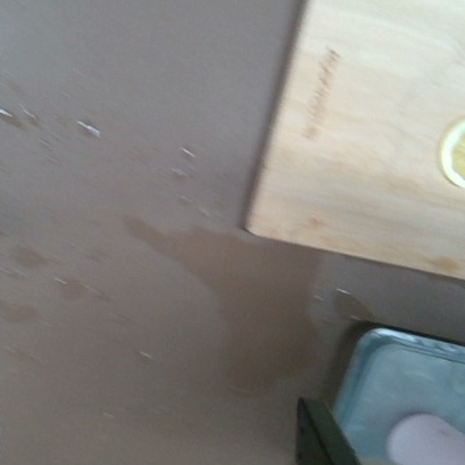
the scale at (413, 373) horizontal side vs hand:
Right
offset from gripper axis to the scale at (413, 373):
Right 20.9 centimeters; down 8.2 centimeters
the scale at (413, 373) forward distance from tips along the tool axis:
26.4 centimeters
